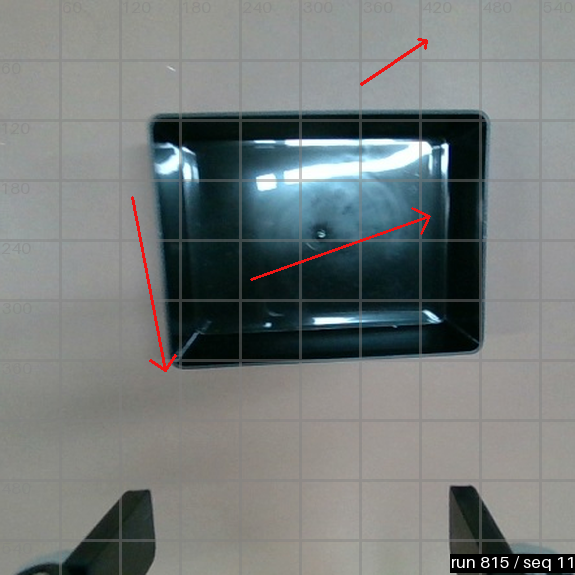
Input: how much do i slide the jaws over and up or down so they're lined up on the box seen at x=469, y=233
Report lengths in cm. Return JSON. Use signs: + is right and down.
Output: {"right_cm": 16.0, "down_cm": -10.2}
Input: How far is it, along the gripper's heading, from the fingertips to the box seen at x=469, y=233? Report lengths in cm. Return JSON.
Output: {"result_cm": 39.6}
